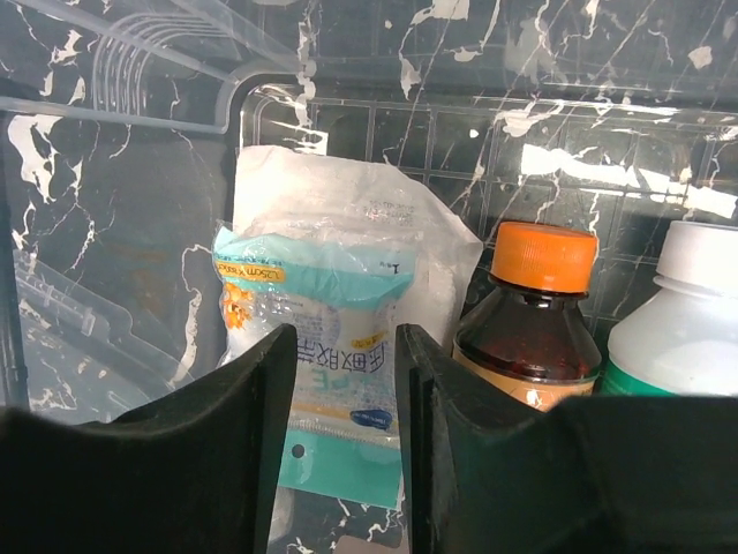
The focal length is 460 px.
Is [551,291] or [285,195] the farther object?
[285,195]

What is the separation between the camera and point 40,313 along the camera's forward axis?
221 mm

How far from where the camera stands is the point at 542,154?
0.155 metres

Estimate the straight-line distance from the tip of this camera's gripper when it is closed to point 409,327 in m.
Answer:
0.023

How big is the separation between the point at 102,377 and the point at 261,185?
5.29 inches

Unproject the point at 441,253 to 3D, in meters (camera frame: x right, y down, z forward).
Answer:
(0.024, -0.010, 0.155)

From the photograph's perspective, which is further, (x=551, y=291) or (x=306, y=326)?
(x=306, y=326)

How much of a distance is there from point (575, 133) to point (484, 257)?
51mm

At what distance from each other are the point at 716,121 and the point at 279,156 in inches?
5.76

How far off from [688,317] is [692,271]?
13 mm

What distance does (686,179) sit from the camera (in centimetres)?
14.7

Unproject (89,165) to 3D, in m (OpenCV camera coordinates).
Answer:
(-0.122, -0.050, 0.196)

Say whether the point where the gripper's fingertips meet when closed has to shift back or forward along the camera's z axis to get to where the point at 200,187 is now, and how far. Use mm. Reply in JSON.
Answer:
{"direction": "forward", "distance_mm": 37}

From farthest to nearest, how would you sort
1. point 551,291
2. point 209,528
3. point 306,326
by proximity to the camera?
point 306,326 → point 551,291 → point 209,528

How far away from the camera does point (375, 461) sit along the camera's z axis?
16.4 centimetres

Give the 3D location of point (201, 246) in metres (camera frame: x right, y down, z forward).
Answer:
(-0.072, -0.015, 0.192)

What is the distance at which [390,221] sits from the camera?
15.9 centimetres

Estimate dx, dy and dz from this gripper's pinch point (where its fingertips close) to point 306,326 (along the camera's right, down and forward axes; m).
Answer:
(-0.013, -0.002, 0.003)

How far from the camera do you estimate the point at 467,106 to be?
0.157 m

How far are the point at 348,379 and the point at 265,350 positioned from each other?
0.169 feet

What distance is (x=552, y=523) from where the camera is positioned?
1.54 inches

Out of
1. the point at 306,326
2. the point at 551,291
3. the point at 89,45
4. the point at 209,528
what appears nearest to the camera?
the point at 209,528

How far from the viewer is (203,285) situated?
0.197 m

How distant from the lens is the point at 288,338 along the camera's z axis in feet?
0.424

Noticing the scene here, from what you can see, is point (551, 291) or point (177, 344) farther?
point (177, 344)

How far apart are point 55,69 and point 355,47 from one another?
0.131 metres

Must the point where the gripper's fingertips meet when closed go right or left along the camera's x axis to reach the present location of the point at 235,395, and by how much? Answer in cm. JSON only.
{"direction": "left", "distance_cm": 1.7}
